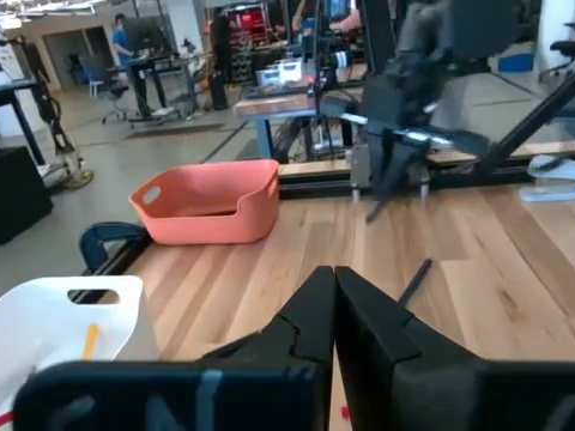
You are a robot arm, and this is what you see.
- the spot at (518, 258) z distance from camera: 43 centimeters
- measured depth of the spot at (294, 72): 180 centimeters
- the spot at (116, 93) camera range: 508 centimeters
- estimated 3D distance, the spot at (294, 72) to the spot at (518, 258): 157 centimeters
